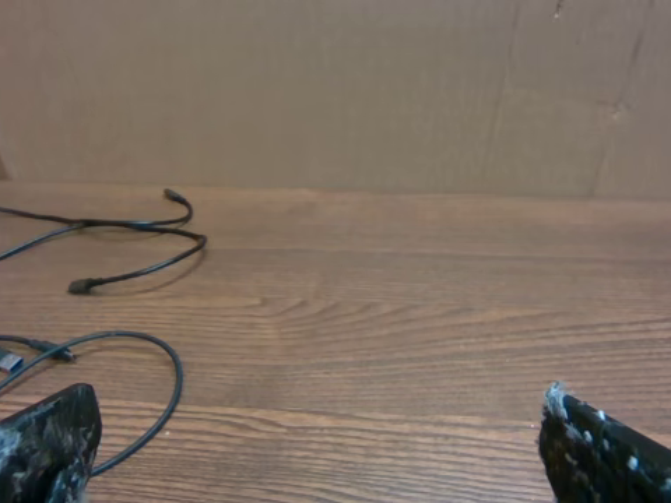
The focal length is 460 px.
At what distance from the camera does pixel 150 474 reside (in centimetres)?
25.7

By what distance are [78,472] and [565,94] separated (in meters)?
0.621

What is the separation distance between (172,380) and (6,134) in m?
0.516

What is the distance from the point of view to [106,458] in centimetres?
26.5

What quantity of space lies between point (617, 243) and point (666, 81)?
216mm

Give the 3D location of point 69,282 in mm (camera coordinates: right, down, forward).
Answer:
(-252, 30, 423)

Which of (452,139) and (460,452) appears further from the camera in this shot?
(452,139)

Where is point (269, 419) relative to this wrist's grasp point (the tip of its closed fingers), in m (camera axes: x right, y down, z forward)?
(-0.040, 0.075, 0.198)

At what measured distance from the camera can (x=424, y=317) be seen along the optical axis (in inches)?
15.21

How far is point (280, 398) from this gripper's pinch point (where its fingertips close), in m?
0.226

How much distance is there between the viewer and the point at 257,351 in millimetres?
347

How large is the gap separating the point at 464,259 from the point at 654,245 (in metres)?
0.222

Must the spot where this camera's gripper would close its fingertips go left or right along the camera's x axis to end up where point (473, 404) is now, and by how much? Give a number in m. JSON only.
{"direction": "right", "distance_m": 0.095}

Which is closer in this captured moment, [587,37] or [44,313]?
[44,313]

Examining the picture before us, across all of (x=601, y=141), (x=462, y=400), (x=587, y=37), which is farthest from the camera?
(x=601, y=141)

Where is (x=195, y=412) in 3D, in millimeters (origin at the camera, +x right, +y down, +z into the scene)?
(-93, 106, 296)

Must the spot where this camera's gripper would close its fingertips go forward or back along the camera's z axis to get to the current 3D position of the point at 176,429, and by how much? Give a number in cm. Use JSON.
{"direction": "forward", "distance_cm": 18.9}

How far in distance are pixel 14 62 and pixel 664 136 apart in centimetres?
83.2

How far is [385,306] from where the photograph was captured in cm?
39.9

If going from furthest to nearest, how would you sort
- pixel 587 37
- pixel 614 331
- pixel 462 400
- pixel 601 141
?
pixel 601 141, pixel 587 37, pixel 614 331, pixel 462 400

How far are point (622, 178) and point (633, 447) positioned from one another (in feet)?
2.105

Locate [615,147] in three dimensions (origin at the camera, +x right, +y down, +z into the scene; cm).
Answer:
(35.9, -13.3, 58.4)

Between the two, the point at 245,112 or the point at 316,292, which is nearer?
the point at 316,292

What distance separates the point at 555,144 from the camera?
0.586 m

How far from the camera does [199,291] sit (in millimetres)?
414

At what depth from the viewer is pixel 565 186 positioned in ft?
2.007

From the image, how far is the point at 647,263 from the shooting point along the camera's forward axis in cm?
47.1
